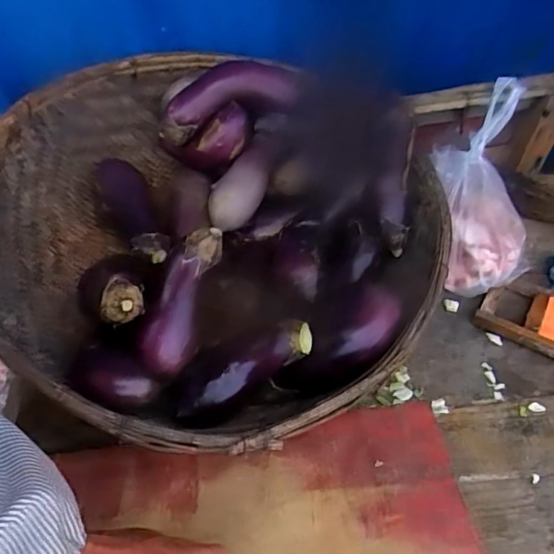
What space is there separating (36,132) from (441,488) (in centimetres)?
57.9

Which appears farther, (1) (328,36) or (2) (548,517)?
(1) (328,36)

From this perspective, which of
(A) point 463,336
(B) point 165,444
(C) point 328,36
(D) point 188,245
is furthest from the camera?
(C) point 328,36

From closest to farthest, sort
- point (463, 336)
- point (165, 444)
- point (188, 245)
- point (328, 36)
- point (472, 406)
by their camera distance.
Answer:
point (165, 444) → point (188, 245) → point (472, 406) → point (463, 336) → point (328, 36)

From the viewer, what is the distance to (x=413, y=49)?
94.7 cm

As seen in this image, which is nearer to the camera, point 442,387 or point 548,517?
point 548,517

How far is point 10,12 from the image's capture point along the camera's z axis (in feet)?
1.995

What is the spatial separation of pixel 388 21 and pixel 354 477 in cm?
75.6

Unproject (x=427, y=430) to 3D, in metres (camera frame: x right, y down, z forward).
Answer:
(0.145, 0.148, 0.481)

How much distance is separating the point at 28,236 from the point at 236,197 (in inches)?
9.53

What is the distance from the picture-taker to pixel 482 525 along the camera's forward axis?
0.460m

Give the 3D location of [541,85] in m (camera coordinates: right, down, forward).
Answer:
(0.406, -0.294, 0.768)

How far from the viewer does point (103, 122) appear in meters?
0.665

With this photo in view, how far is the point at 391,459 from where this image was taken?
46.2 cm

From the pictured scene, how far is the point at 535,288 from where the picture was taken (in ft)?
2.136

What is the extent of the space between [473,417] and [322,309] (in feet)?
0.658

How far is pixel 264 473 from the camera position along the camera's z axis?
17.95 inches

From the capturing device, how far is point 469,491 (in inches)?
18.86

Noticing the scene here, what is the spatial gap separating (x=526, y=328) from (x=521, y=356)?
1.38 inches

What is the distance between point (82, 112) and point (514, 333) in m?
0.601

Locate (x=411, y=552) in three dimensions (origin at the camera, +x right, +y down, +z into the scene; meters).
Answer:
(0.111, 0.228, 0.414)

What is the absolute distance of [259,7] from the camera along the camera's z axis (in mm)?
842

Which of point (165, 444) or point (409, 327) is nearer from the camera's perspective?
point (165, 444)
